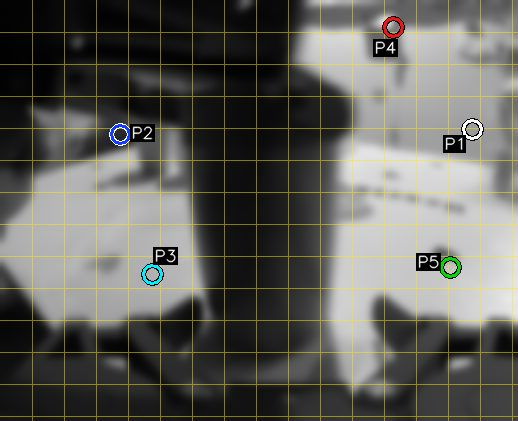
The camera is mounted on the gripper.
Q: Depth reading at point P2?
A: Around 41.3 inches.
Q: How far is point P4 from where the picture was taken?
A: Around 39.3 inches.
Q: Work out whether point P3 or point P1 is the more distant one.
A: Point P1.
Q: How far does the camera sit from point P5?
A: Around 7.8 inches.
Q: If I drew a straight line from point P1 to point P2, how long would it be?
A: Around 53.0 inches.
